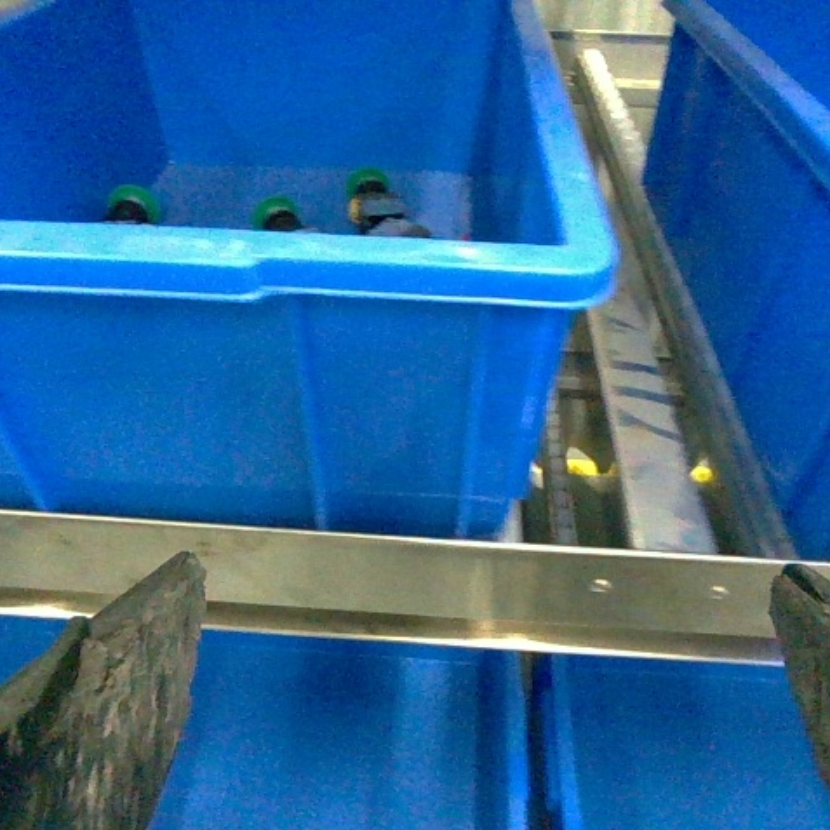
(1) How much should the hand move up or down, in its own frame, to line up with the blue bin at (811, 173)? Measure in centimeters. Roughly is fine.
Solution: up by 1 centimeter
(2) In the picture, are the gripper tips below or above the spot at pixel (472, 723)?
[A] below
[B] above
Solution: [B]
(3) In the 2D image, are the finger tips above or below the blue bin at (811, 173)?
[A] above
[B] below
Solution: [B]
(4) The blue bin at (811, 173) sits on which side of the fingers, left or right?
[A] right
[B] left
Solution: [A]
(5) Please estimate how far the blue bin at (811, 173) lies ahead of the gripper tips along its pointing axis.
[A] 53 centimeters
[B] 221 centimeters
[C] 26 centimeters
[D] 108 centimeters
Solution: [C]
